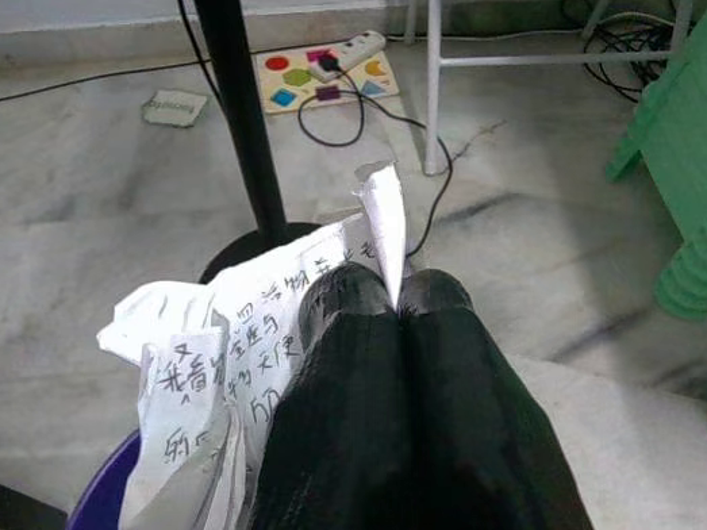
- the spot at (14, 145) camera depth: 1024 millimetres.
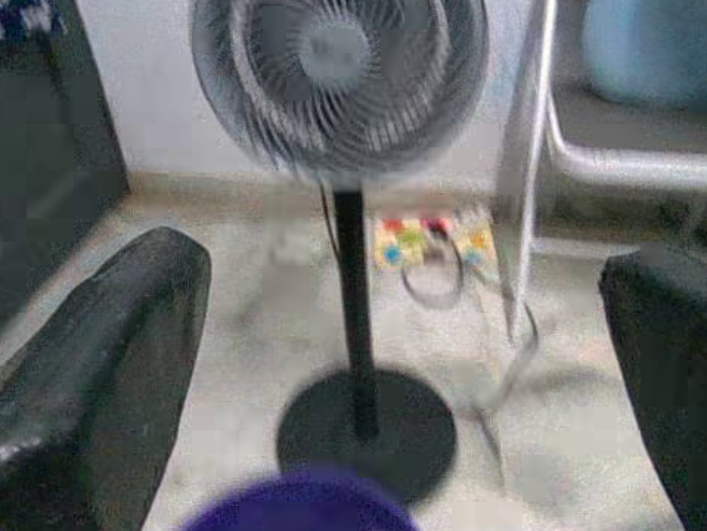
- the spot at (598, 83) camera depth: 1060 millimetres.
